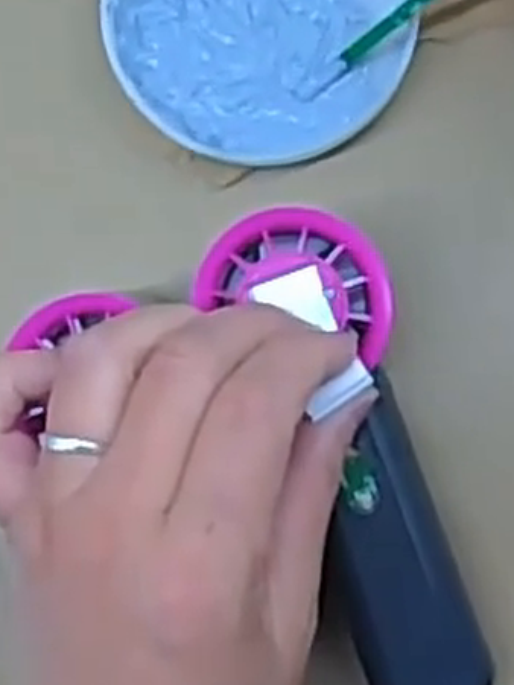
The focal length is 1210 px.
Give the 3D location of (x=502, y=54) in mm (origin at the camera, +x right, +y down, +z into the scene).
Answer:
(80, -94, 387)

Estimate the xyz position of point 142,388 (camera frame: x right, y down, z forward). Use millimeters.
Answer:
(-29, 11, 302)

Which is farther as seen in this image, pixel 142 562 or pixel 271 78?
pixel 271 78

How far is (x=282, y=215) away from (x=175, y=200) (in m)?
0.062

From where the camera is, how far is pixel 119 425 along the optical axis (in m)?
0.304

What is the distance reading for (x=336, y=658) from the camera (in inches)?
15.37

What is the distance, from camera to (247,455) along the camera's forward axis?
0.942 ft

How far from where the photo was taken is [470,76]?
38.9cm

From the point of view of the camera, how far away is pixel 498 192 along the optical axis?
39.4cm

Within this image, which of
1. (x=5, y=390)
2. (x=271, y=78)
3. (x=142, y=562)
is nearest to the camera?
(x=142, y=562)

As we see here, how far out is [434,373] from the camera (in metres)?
0.397

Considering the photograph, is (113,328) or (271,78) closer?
(113,328)

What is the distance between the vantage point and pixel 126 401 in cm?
30.4

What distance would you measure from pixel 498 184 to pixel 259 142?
8.0 cm

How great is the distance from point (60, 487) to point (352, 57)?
0.552 feet

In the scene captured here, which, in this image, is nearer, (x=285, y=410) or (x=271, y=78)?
(x=285, y=410)

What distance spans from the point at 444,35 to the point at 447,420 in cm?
12.6

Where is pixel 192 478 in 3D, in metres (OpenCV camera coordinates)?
(-0.015, 0.032, 0.292)

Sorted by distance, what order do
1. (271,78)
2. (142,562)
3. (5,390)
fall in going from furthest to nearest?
(271,78), (5,390), (142,562)

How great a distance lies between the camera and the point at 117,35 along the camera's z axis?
1.291 feet

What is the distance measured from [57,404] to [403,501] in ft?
0.368

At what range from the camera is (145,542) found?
0.284m
